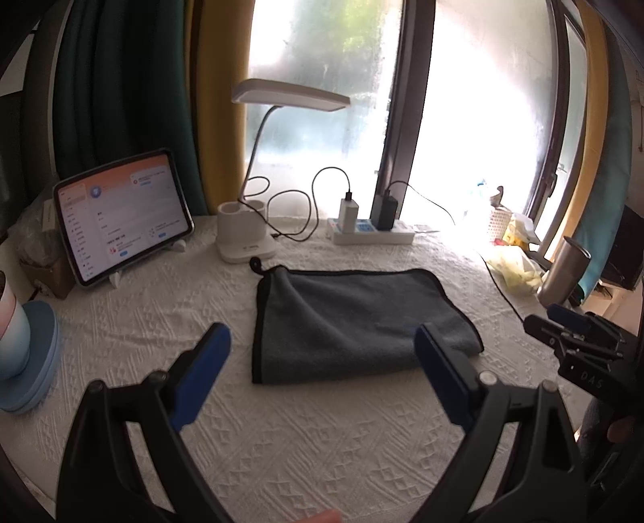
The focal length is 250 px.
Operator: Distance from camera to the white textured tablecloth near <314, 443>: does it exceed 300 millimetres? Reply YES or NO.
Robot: NO
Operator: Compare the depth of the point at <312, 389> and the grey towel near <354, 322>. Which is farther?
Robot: The grey towel near <354, 322>, it's more distant.
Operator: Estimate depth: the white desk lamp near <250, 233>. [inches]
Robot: Estimated at 16.6 inches.
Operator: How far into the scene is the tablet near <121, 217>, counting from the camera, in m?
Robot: Maybe 0.302 metres.
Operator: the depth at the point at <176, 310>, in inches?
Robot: About 11.1 inches.
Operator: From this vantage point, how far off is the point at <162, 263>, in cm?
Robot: Maybe 35.5 centimetres.
